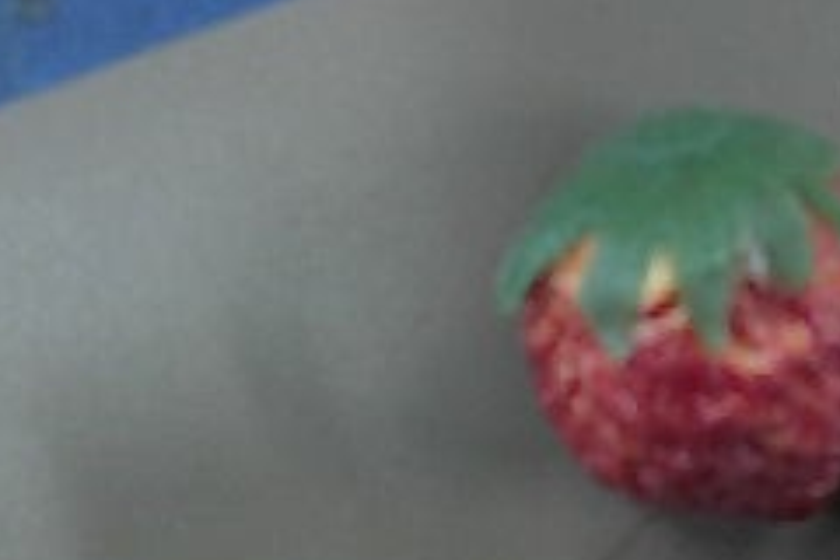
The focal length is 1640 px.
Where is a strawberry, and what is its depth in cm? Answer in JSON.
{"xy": [701, 292], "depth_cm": 12.2}
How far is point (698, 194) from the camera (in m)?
0.124
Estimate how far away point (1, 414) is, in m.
0.139
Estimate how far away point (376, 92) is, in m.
0.138
